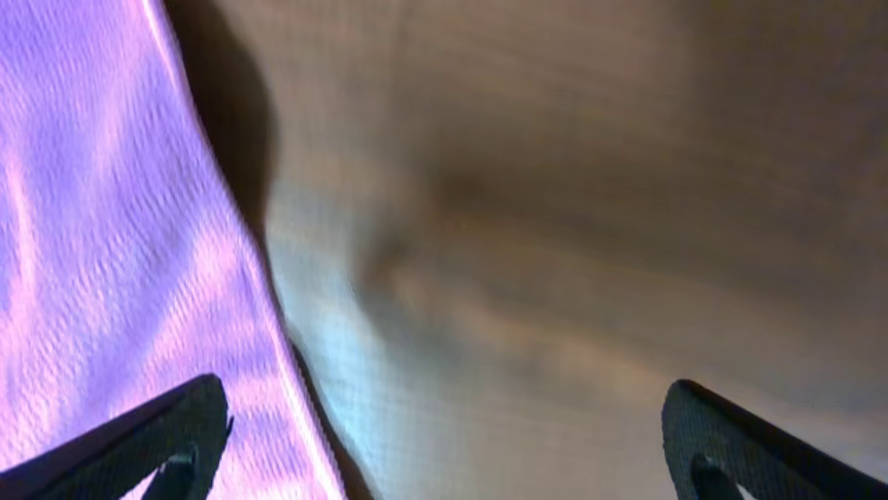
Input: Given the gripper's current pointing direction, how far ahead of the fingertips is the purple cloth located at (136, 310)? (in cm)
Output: 4.8 cm
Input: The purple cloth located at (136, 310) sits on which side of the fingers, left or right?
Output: Left
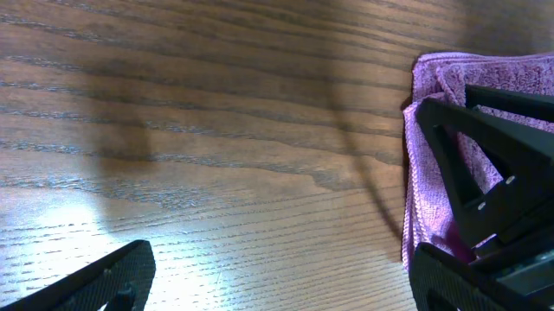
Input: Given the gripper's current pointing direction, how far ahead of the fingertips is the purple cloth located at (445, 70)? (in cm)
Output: 11.0 cm
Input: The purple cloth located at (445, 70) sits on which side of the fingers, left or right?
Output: Right
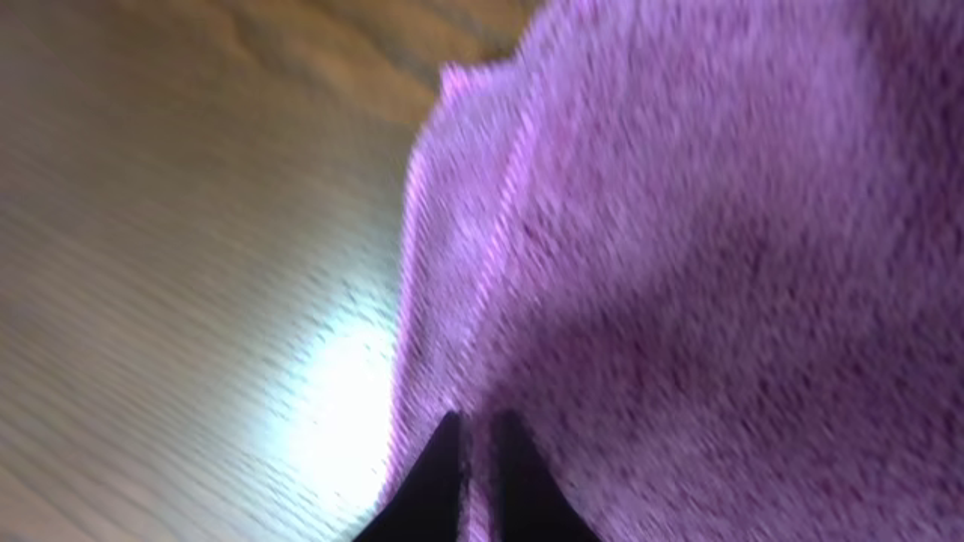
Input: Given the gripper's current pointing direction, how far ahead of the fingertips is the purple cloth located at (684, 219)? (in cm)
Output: 2.9 cm
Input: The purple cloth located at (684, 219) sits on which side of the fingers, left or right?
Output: Right
